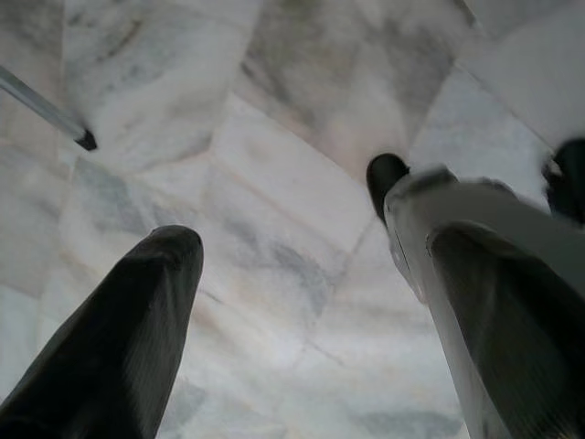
At what distance from the camera does point (209,35) appear?
58.1 centimeters
Estimate the distance that separates point (533,73) and point (261,186).
42.9 centimeters
Looking at this photo, what's the depth of the marble floor at (274,228)? If it isn't there, say "missing".
62.3 centimeters
